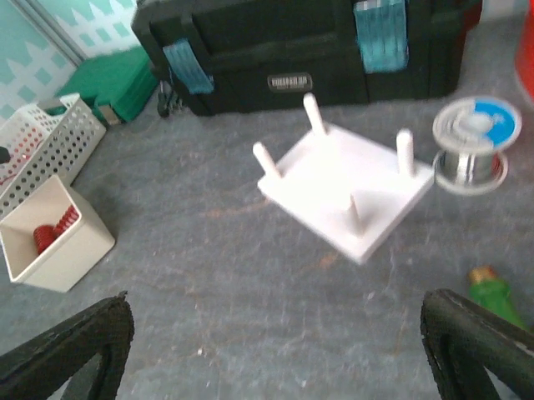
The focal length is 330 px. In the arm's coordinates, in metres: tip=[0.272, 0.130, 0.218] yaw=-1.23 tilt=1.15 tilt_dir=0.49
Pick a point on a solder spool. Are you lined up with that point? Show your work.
Solder spool: at (473, 128)
Spot straight below the gripper: (358, 395)
Offset right in the image ≈ 0.136 m
Offset up in the image ≈ 0.183 m
Image right, in the arm's axes = (cos(yaw), sin(yaw)) = (cos(-1.23), sin(-1.23)) = (0.334, -0.942)
Image up, in the arm's axes = (-sin(yaw), cos(yaw)) = (0.942, 0.334)
Move = offset right × image right + offset up × image up = 0.136 × (0.334, -0.942) + 0.183 × (0.942, 0.334) = (0.218, -0.067) m
Goal = tip + move = (0.272, 0.130) + (0.218, -0.067) = (0.490, 0.063) m
Distance to move = √(0.218² + (-0.067)²) = 0.228 m
Lined up (within 0.02 m)? 0.228 ≥ 0.02, so no
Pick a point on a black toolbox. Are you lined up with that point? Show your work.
Black toolbox: at (244, 56)
Spot straight below the gripper: (358, 395)
Offset right in the image ≈ -0.061 m
Offset up in the image ≈ 0.330 m
Image right, in the arm's axes = (cos(yaw), sin(yaw)) = (cos(-1.23), sin(-1.23)) = (0.334, -0.942)
Image up, in the arm's axes = (-sin(yaw), cos(yaw)) = (0.942, 0.334)
Move = offset right × image right + offset up × image up = -0.061 × (0.334, -0.942) + 0.330 × (0.942, 0.334) = (0.290, 0.168) m
Goal = tip + move = (0.272, 0.130) + (0.290, 0.168) = (0.562, 0.298) m
Distance to move = √(0.290² + 0.168²) = 0.335 m
Lined up (within 0.02 m)? 0.335 ≥ 0.02, so no
